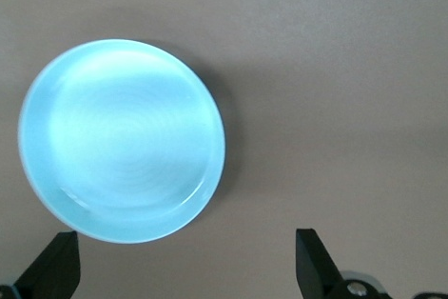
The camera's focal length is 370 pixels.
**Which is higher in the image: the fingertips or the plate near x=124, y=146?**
The plate near x=124, y=146

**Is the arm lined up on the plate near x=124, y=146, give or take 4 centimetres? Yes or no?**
No

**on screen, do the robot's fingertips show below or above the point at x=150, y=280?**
Above

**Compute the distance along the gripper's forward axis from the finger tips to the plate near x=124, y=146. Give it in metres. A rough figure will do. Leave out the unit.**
0.19

